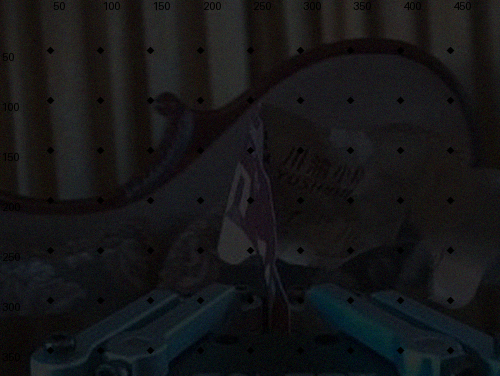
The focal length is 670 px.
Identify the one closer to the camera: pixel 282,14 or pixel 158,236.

pixel 158,236

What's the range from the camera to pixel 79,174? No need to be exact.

228 centimetres

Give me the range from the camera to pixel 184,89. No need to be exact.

224 centimetres

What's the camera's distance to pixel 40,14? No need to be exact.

220 centimetres

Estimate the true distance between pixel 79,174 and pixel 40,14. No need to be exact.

56 centimetres

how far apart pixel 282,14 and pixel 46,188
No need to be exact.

100 centimetres

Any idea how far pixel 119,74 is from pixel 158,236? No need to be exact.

78 centimetres

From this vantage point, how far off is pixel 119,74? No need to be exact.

224 centimetres

